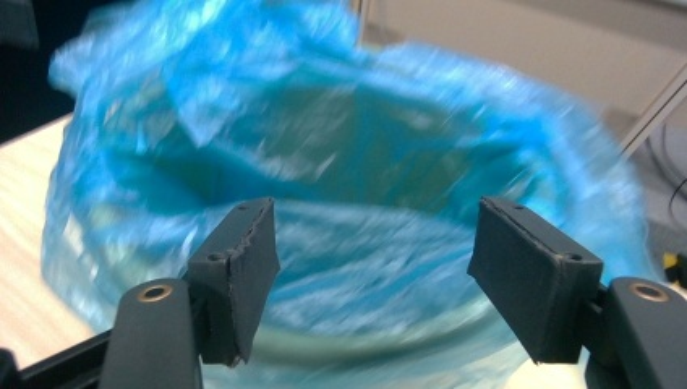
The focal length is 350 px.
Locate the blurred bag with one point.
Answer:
[324,122]

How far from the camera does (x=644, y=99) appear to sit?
1.233 meters

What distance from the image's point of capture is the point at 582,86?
1.311 metres

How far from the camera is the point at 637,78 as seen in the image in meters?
1.208

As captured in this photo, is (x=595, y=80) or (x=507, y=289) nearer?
(x=507, y=289)

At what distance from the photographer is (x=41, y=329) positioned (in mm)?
289

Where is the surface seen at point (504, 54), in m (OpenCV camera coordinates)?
(0.641, -0.556, 1.389)

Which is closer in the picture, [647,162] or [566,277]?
[566,277]

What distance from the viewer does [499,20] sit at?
4.345 feet

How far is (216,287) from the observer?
0.064 metres

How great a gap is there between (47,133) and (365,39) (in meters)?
1.497

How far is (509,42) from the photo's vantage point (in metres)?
1.356

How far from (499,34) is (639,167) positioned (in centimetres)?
90.1

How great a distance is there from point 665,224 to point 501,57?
903 millimetres

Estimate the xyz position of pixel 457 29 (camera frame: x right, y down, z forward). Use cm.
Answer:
(46.7, -67.0, 142.7)

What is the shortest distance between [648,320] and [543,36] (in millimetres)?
1528

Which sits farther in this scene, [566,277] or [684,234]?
[684,234]

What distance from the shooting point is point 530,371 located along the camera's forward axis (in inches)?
11.91
